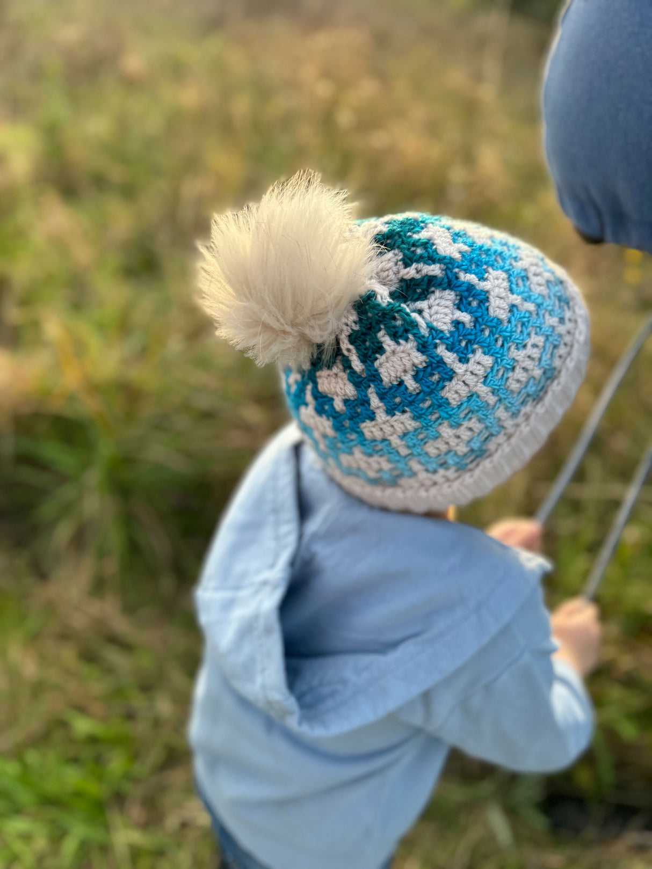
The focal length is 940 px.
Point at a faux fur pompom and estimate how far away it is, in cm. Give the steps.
Location: (285, 270)
Edges: (241, 349), (330, 189)
Span in pixels = √((330 − 241)² + (349 − 189)²) = 183 px
Real span ≈ 12.1 cm
Distance from the camera = focal length × real span / span in pixels = 940 × 12.1 / 183 = 62.2 cm
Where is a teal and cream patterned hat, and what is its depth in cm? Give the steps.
Location: (399, 340)
Edges: (214, 235), (553, 426)
Span in pixels = √((553 − 214)² + (426 − 235)²) = 389 px
Real span ≈ 26.7 cm
Distance from the camera = focal length × real span / span in pixels = 940 × 26.7 / 389 = 64.5 cm
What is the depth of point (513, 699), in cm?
76.9
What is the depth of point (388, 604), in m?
0.750
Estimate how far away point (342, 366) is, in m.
0.647
